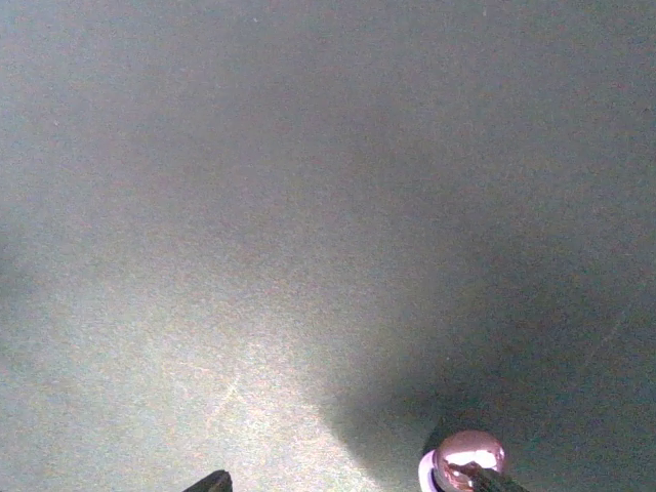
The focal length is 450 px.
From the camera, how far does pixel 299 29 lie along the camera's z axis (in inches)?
6.59

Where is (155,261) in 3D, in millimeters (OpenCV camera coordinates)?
(-67, 6, 175)

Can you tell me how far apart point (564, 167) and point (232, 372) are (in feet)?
0.413

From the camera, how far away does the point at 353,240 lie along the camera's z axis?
14.7 cm

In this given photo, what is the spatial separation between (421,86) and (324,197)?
4.9cm

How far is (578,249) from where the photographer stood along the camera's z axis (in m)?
0.123

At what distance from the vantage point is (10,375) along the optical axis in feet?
0.632

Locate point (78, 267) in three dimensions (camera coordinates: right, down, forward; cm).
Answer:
(-10.5, 0.9, 18.8)

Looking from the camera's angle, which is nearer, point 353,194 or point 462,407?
point 462,407

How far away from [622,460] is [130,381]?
0.162 meters

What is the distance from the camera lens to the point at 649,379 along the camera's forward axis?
11.2cm

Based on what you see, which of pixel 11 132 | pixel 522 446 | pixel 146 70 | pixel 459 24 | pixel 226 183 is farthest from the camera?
pixel 11 132

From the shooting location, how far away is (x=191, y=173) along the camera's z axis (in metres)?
0.175

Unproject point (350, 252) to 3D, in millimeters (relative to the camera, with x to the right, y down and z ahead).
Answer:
(7, 2, 147)

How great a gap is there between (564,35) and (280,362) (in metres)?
0.137

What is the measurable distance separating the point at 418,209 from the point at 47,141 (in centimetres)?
17.5

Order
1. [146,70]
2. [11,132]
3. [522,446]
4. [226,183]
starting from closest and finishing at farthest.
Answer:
1. [522,446]
2. [226,183]
3. [146,70]
4. [11,132]

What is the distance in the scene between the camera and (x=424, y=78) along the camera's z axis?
5.79 inches

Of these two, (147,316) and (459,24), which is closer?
(459,24)

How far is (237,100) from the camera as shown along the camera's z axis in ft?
0.566

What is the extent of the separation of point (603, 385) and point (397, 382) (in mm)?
56

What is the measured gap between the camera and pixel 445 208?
138 millimetres

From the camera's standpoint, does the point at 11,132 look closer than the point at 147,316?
No
